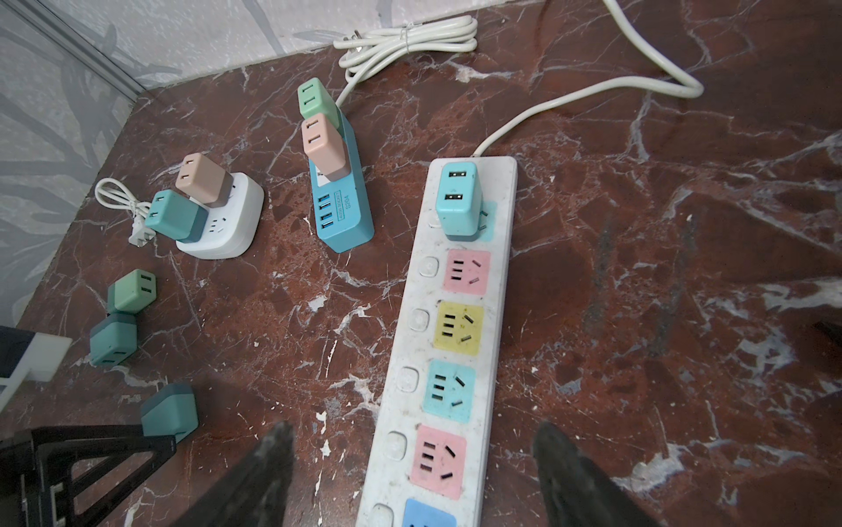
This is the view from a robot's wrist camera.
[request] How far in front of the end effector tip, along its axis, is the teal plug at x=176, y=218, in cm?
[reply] About 25.3 cm.
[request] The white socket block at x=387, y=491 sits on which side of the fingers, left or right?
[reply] Pretty sure it's left.
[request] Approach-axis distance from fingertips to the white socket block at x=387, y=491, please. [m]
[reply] It's 0.055 m.
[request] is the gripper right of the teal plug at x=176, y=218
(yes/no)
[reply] yes
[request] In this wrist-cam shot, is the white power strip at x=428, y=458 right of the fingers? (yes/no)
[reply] yes
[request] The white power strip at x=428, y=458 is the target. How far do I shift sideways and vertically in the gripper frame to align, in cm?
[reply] The gripper should go 1.4 cm right and 11.2 cm down.
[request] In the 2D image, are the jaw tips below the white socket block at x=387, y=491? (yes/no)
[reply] No.
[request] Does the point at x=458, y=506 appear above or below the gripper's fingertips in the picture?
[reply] In the picture, the point at x=458, y=506 is below the gripper's fingertips.
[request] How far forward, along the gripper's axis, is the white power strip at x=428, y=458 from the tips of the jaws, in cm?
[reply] 6.3 cm more.
